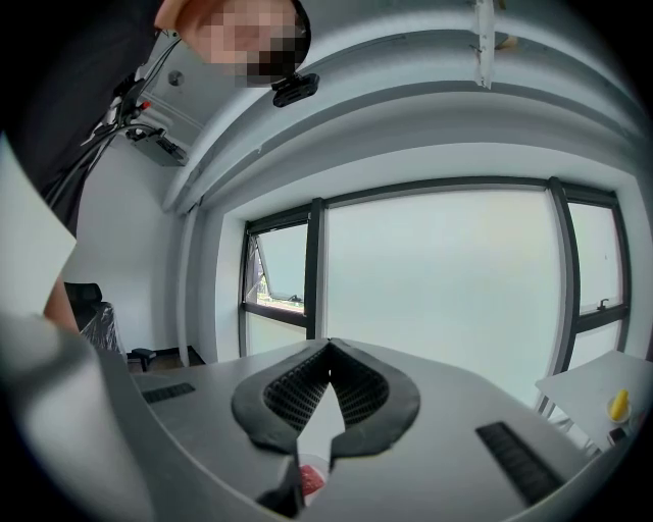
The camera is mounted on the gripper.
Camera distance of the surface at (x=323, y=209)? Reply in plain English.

The scene depth at the surface at (x=323, y=209) is 105.4 centimeters.

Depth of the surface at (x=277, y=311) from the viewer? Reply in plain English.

Measured from the camera, the surface at (x=277, y=311) is 115.4 centimeters away.

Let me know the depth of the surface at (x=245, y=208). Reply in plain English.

By my estimate, the surface at (x=245, y=208) is 115.9 centimeters from the camera.

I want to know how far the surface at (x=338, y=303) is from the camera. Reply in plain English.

The surface at (x=338, y=303) is at a depth of 100.2 centimeters.

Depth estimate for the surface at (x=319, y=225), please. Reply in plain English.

The range from the camera to the surface at (x=319, y=225) is 102.3 centimeters.

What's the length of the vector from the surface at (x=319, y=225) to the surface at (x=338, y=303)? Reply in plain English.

The distance separating the surface at (x=319, y=225) and the surface at (x=338, y=303) is roughly 53.2 centimeters.

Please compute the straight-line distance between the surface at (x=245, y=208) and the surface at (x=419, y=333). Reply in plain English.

The surface at (x=419, y=333) lies at a distance from the surface at (x=245, y=208) of about 152.8 centimeters.

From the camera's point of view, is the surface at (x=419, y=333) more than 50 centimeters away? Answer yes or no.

yes

